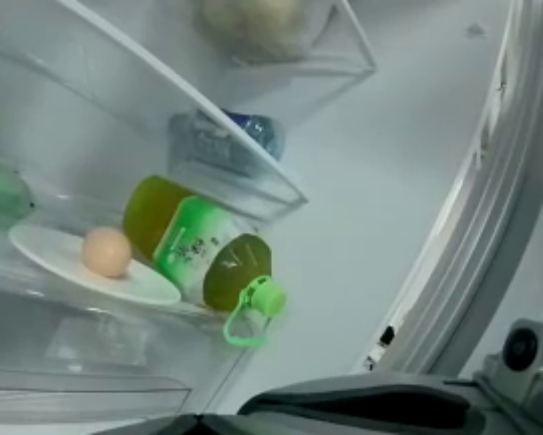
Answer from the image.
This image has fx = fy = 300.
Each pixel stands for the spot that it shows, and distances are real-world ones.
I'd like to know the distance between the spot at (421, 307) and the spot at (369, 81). Roughly 0.285 meters.
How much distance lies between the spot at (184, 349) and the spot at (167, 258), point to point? Roughly 0.106 meters.
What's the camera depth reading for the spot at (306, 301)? Roughly 0.341 meters.
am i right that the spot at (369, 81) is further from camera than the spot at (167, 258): Yep.
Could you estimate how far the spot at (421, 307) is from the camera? Roughly 0.279 meters.
